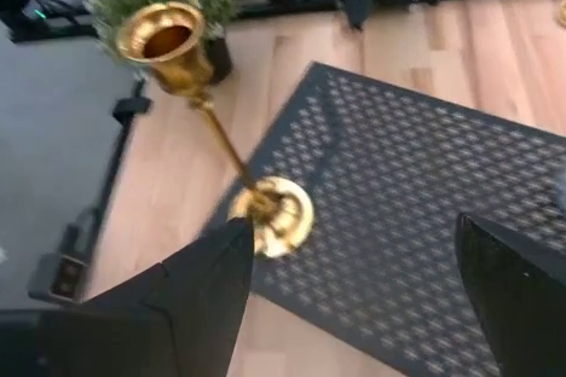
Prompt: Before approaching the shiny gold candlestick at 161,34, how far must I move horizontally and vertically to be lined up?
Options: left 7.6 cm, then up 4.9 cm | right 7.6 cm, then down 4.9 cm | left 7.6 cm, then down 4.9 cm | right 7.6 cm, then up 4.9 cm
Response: left 7.6 cm, then up 4.9 cm

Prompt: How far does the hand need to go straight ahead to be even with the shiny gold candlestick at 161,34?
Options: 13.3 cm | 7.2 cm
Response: 7.2 cm

